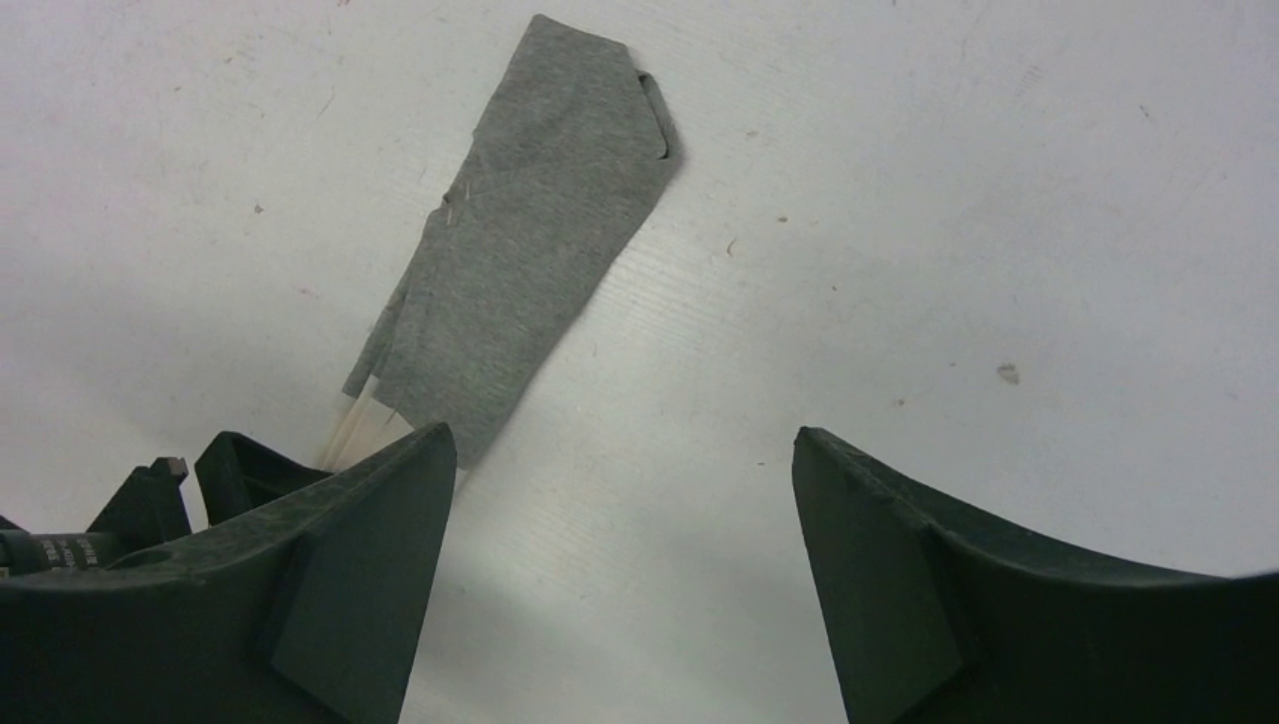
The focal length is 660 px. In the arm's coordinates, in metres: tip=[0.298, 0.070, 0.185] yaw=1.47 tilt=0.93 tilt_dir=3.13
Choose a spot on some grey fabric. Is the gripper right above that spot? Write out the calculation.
Grey fabric: at (570, 162)
Spot straight below the gripper: (668, 416)
Offset right in the image: about -0.049 m
Offset up in the image: about 0.131 m
Image right, in the arm's axes = (cos(yaw), sin(yaw)) = (cos(1.47), sin(1.47)) = (0.101, 0.995)
Image up, in the arm's axes = (-sin(yaw), cos(yaw)) = (-0.995, 0.101)
Move = offset right * image right + offset up * image up = -0.049 * (0.101, 0.995) + 0.131 * (-0.995, 0.101) = (-0.135, -0.036) m
Goal = tip + move = (0.298, 0.070) + (-0.135, -0.036) = (0.163, 0.034) m
Distance to move = sqrt((-0.135)^2 + (-0.036)^2) = 0.140 m
Lined up (within 0.02 m)? 0.140 >= 0.02, so no
